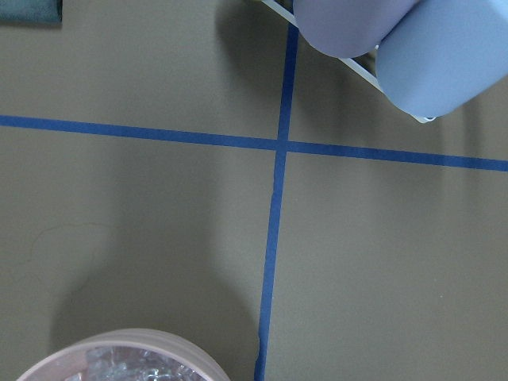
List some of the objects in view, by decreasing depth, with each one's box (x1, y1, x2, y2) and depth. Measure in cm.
1. white wire rack: [262, 0, 435, 123]; 33.1 cm
2. white plastic bowl: [17, 329, 230, 381]; 29.8 cm
3. light blue cup: [376, 0, 508, 117]; 21.7 cm

